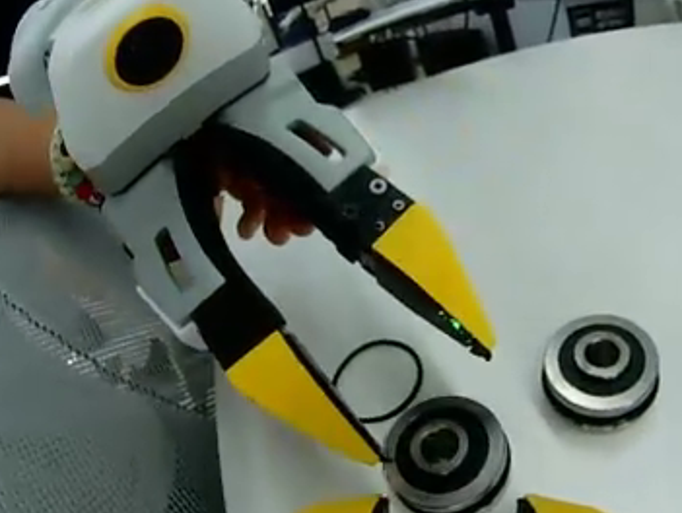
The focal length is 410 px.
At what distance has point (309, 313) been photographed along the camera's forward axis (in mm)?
231

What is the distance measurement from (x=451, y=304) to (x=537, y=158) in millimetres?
206

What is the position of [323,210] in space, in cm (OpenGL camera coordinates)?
(-0.6, 1.4, -12.8)

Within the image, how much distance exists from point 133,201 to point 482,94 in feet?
1.305

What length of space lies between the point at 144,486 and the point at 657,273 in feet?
1.020

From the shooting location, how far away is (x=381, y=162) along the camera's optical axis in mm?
354

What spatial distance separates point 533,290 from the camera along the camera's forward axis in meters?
0.174

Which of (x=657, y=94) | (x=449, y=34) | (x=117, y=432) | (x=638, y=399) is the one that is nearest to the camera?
(x=638, y=399)

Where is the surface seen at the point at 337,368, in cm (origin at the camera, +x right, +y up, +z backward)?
(-0.3, -5.3, -19.1)

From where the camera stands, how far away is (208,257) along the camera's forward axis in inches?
4.84

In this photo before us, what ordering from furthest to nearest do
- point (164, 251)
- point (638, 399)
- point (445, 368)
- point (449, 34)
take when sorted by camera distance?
point (449, 34) → point (445, 368) → point (164, 251) → point (638, 399)

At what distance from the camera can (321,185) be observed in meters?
0.125

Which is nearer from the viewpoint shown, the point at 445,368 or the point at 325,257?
the point at 445,368

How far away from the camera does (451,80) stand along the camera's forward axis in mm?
501

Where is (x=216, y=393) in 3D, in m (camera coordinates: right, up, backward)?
(-0.073, -0.073, -0.214)

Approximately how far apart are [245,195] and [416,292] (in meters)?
0.101

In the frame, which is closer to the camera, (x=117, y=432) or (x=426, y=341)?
(x=426, y=341)

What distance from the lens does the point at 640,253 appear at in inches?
6.34

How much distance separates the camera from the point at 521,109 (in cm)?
34.4

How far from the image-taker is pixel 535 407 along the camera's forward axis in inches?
5.16

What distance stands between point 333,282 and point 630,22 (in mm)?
2091

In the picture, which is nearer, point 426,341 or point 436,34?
point 426,341

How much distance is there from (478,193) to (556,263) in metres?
0.089
